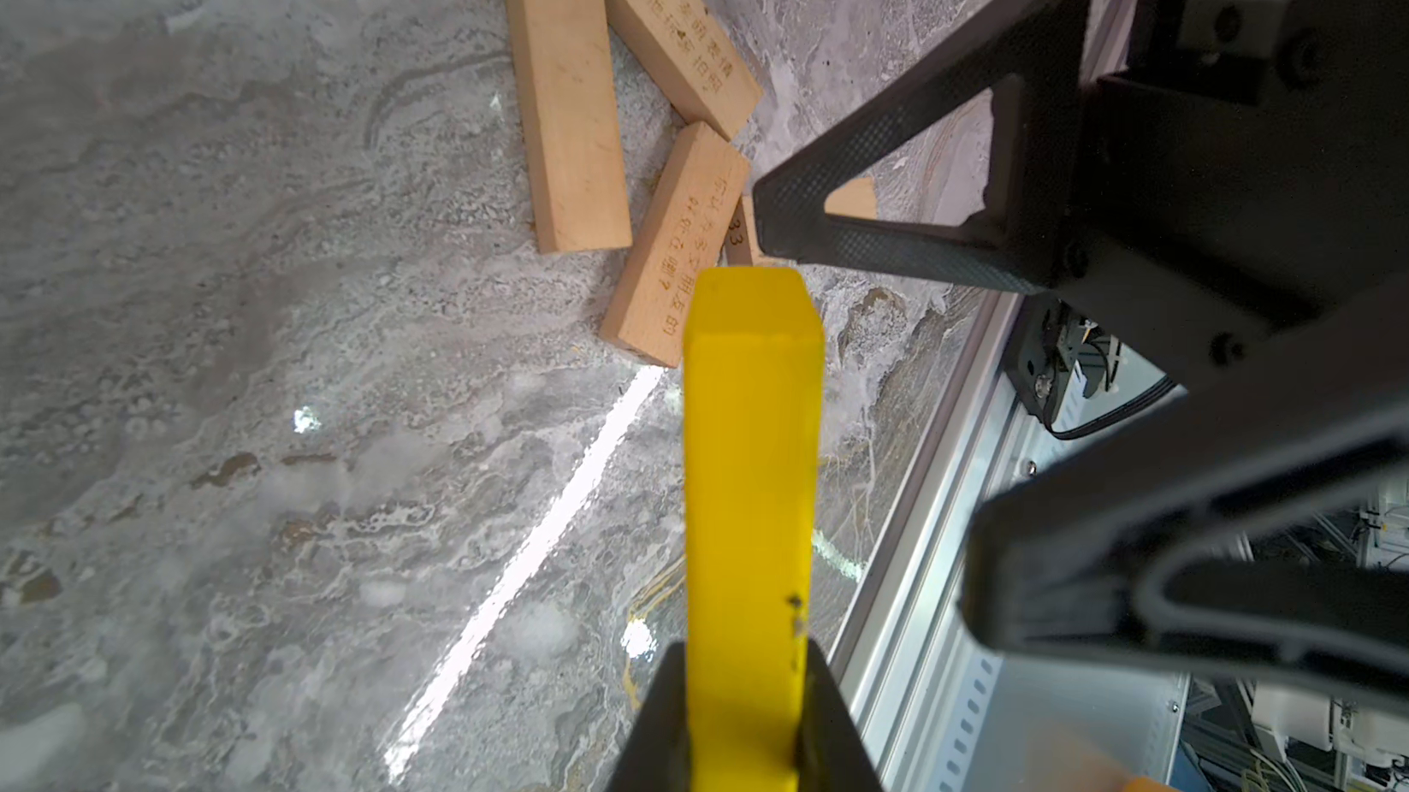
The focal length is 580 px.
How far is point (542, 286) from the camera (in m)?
0.17
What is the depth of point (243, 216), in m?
0.13
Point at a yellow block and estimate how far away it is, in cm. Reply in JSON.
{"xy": [752, 379], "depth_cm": 5.8}
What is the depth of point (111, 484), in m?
0.12
